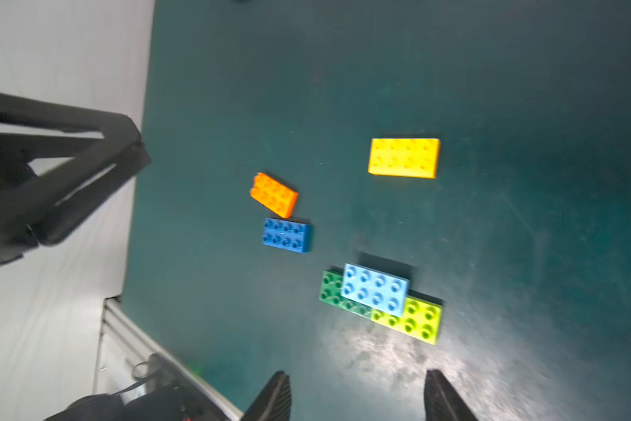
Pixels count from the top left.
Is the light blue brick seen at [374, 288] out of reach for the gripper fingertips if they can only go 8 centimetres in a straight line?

Yes

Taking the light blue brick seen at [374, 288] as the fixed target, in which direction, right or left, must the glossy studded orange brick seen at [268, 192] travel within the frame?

Right

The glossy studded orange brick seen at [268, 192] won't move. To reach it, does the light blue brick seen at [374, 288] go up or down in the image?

Up

